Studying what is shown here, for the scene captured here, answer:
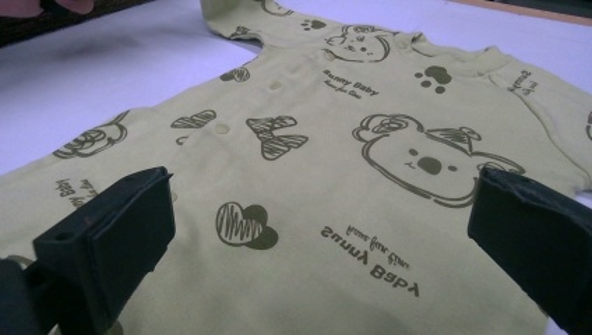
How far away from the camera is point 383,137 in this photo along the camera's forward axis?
0.632 ft

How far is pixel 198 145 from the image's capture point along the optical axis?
0.187 meters

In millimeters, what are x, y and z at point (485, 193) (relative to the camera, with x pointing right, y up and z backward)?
(52, -7, -82)

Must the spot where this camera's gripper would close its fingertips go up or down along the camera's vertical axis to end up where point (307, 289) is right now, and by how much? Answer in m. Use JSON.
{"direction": "down", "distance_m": 0.045}

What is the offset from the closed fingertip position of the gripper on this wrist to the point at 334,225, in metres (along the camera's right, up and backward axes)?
(0.010, -0.022, -0.036)

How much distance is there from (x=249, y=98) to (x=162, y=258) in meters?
0.131

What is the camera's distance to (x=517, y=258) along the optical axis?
7.5 centimetres

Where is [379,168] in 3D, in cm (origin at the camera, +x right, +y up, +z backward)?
(4.8, 0.0, -17.4)

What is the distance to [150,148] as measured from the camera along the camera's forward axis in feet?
0.623

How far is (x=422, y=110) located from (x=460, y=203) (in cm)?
8.0

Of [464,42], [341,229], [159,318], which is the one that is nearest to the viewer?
[159,318]

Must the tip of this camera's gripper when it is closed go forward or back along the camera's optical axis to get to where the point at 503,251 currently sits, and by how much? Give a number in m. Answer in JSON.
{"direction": "back", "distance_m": 0.034}

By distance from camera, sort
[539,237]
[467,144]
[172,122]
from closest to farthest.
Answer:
[539,237] → [467,144] → [172,122]

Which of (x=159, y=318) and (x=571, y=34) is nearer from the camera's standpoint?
(x=159, y=318)

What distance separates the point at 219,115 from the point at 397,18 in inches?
9.87

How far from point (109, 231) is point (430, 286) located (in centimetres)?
11.9

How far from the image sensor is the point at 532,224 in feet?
0.228

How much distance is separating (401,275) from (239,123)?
0.135 m

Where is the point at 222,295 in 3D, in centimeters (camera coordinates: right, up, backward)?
(-3.0, -5.3, -12.5)

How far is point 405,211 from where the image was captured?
0.501 feet

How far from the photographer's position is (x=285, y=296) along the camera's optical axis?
0.409ft

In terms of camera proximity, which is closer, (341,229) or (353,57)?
(341,229)

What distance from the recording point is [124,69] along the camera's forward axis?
0.275 m

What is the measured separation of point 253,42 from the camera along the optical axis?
0.308m

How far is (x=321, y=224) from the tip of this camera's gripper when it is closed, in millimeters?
43

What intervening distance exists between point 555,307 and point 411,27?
324 millimetres

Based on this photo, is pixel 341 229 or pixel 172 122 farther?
pixel 172 122
